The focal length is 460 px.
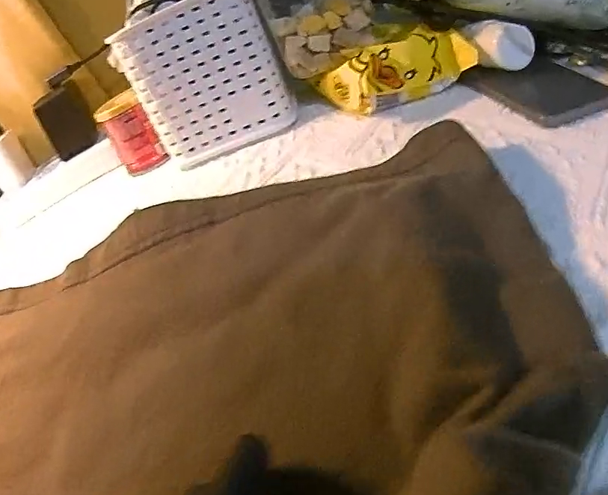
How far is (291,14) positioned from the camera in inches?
10.81

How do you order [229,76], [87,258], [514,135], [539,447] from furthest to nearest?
[229,76], [87,258], [514,135], [539,447]

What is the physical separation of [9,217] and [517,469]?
1.526ft

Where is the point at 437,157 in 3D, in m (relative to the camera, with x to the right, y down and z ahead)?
(0.060, -0.042, 0.203)

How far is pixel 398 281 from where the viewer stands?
5.99 inches

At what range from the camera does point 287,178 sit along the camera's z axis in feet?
0.861

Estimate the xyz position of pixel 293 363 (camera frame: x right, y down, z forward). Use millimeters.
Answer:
(-4, 39, 151)

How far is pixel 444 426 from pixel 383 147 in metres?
0.179

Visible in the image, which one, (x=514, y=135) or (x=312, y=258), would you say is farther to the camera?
(x=514, y=135)

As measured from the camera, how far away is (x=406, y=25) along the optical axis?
0.276 m

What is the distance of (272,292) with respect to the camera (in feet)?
0.590

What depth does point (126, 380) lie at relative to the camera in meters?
0.178

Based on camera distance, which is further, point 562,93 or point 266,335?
point 562,93

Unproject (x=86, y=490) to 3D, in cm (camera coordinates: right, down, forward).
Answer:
(-8.8, 8.7, 14.5)

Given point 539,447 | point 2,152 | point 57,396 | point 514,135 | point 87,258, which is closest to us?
point 539,447

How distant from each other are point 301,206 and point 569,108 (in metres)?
0.157

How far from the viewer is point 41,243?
342 millimetres

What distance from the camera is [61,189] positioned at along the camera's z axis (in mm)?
394

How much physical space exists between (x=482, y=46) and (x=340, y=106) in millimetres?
102

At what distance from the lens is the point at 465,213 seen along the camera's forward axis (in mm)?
170

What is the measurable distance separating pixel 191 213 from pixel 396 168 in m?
0.109

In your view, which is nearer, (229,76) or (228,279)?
(228,279)

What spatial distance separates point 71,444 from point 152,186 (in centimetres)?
20.8
